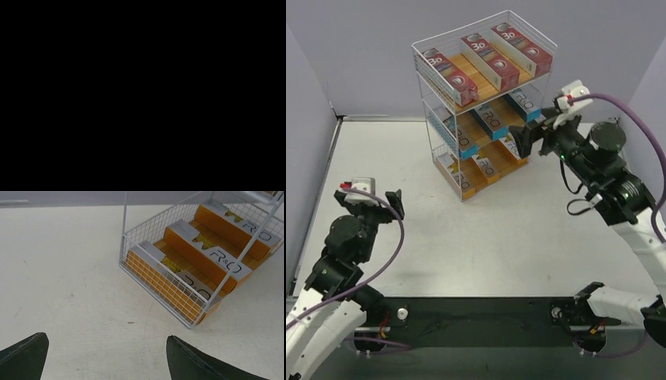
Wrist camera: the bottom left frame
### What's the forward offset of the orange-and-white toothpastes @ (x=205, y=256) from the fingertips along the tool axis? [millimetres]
I'd say 278 millimetres.

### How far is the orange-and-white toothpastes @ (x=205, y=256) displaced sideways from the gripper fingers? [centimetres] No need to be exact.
It comes to 18 centimetres right.

